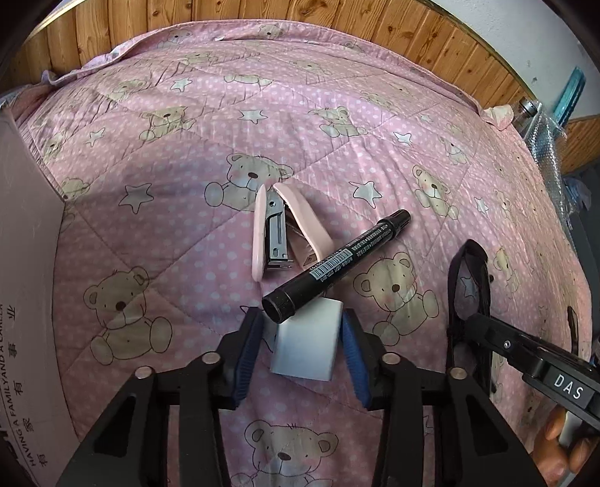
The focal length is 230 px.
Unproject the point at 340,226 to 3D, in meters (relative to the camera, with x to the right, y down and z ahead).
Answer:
(0.028, -0.012, 0.162)

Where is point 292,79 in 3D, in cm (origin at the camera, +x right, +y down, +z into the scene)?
(-1.0, -22.3, 26.0)

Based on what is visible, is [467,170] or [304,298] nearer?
[304,298]

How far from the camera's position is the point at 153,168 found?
15.4cm

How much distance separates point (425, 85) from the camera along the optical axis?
40.8cm

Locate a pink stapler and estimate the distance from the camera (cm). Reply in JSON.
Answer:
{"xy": [274, 232], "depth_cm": 12.9}

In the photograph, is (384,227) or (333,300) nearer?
(333,300)

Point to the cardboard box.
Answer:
[24, 262]

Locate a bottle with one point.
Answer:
(529, 107)

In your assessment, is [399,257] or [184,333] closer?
[184,333]

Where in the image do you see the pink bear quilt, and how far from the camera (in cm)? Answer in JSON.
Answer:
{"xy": [187, 149], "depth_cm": 16.9}

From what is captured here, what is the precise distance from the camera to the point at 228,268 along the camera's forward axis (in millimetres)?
133

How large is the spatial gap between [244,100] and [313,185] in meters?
0.138

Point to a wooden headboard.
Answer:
[361, 17]

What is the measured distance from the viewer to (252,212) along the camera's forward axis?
0.504ft

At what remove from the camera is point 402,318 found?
13.9 centimetres

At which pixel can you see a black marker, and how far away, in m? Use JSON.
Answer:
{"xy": [335, 262], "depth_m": 0.115}

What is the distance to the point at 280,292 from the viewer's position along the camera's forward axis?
97 millimetres

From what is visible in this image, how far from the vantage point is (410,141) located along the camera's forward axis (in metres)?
0.244

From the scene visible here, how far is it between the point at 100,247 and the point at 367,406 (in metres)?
0.180

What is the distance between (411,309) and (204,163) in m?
0.189

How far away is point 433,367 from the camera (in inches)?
4.97

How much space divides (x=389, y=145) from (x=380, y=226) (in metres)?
0.131
